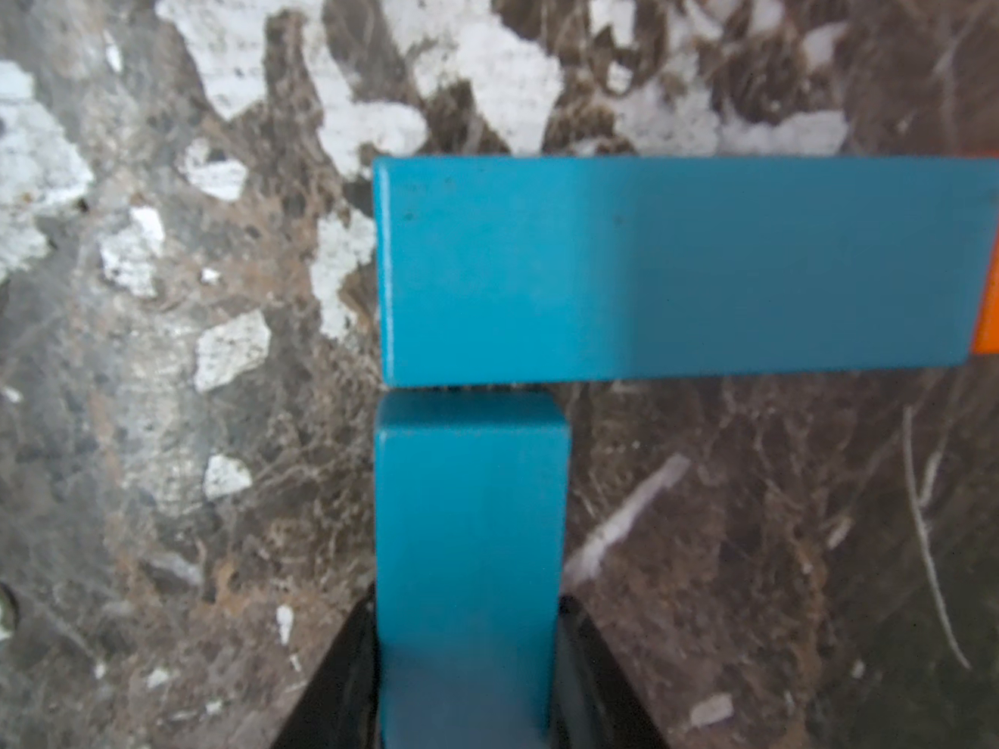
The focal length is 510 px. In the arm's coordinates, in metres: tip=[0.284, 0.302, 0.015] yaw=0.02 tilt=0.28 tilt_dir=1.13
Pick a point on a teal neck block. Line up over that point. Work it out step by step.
Teal neck block: pixel (677, 268)
Going straight down, the gripper lands at: (466, 627)
Gap right in the image ≈ 0.027 m
Gap up in the image ≈ 0.063 m
Image right, in the arm's axes = (cos(yaw), sin(yaw)) = (cos(0.02), sin(0.02)) = (1.000, 0.020)
Image up, in the arm's axes = (-sin(yaw), cos(yaw)) = (-0.020, 1.000)
Move = gap right · image right + gap up · image up = 0.027 · (1.000, 0.020) + 0.063 · (-0.020, 1.000) = (0.026, 0.064) m
Goal = tip + move = (0.284, 0.302) + (0.026, 0.064) = (0.310, 0.366) m
Distance to move = √(0.026² + 0.064²) = 0.069 m
Lined up to begin with (within 0.02 m)? 0.069 ≥ 0.02, so no
